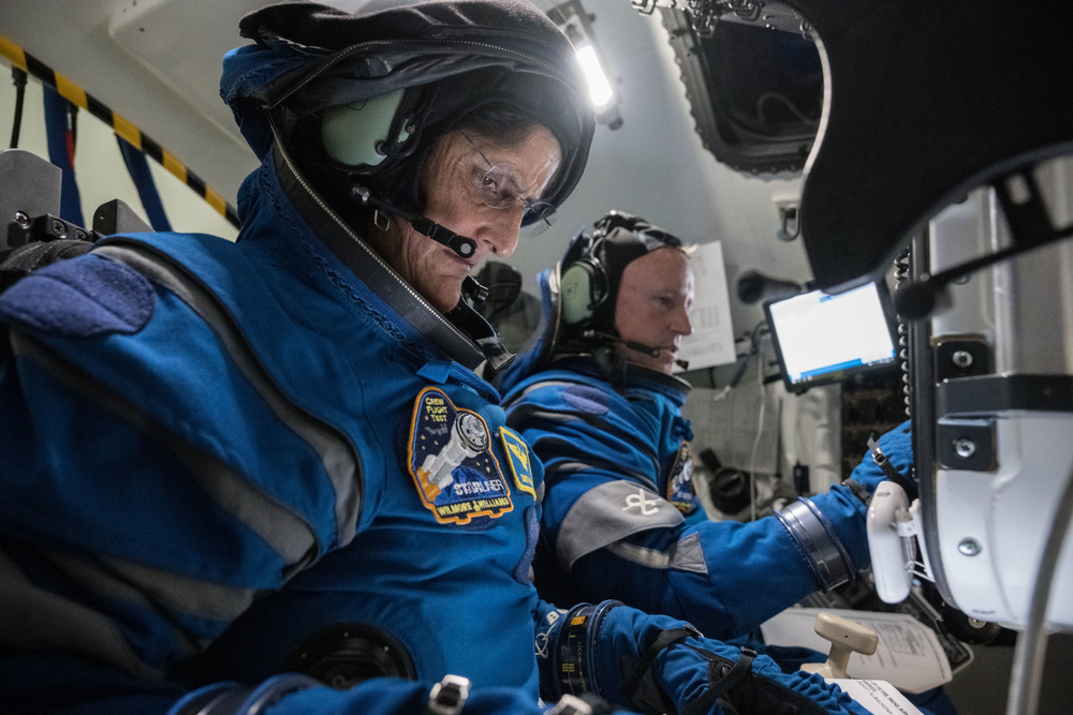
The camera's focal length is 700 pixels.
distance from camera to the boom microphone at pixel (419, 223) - 57.3 cm.
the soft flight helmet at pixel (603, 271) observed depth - 108.8 cm.
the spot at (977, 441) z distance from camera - 39.8 cm.
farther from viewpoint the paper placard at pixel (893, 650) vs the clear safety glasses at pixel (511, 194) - The paper placard.
